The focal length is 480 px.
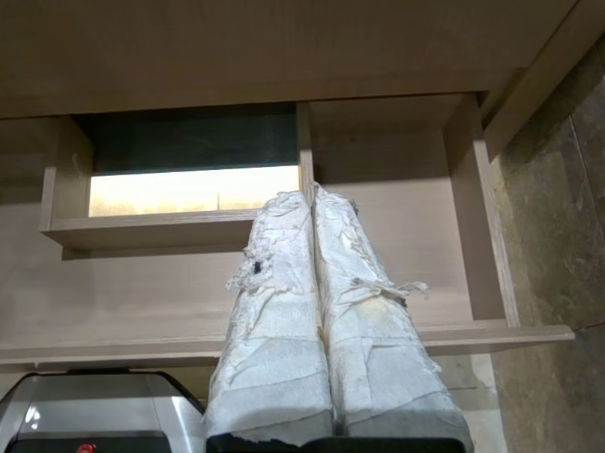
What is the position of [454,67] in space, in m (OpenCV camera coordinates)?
(0.202, -0.213, 0.671)

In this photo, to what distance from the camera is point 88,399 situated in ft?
2.437

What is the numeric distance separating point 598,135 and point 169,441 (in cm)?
75.7

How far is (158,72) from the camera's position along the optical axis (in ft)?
2.040

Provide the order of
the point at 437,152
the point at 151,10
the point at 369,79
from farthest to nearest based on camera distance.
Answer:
the point at 437,152
the point at 369,79
the point at 151,10

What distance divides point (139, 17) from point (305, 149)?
31.4cm

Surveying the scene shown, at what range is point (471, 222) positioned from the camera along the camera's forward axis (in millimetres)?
797

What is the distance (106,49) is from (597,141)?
0.649 meters

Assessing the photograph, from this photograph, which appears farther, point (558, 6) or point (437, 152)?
point (437, 152)

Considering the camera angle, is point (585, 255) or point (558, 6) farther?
point (585, 255)

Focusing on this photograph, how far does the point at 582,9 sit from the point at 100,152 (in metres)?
0.790

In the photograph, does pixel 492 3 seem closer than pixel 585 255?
Yes

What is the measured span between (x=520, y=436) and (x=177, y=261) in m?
0.718

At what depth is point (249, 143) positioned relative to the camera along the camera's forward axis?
3.070 feet

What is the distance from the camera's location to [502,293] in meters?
0.703

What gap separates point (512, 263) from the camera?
0.920m

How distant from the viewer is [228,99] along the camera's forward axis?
70.2 centimetres

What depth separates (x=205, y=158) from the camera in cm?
92.3

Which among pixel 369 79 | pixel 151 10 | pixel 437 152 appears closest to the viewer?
pixel 151 10

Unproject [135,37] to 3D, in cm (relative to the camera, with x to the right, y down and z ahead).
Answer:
(-19.6, -22.1, 55.5)

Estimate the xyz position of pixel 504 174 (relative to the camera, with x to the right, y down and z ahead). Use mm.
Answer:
(372, -97, 932)

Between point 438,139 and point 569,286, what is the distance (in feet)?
1.077

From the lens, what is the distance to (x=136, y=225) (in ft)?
2.326
